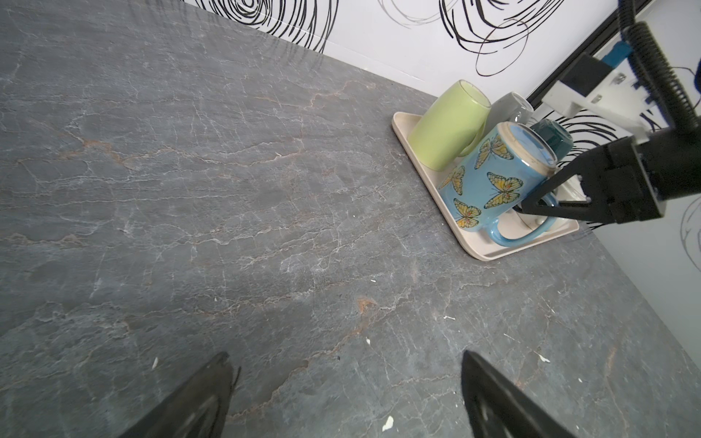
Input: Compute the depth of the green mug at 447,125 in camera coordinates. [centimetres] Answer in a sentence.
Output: The green mug at 447,125 lies at roughly 34.8 centimetres from the camera.
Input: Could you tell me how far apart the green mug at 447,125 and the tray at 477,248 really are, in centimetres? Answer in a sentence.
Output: The direct distance between the green mug at 447,125 and the tray at 477,248 works out to 16.7 centimetres.
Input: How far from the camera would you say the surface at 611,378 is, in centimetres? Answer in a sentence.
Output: The surface at 611,378 lies at roughly 31.7 centimetres from the camera.
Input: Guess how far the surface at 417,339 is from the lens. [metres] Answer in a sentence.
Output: Relative to the camera, the surface at 417,339 sits at a depth of 0.228 metres.
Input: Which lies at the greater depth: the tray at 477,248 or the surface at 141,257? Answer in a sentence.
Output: Of the pair the tray at 477,248 and the surface at 141,257, the one farther out is the tray at 477,248.
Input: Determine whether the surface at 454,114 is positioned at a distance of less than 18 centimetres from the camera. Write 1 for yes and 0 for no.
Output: 0
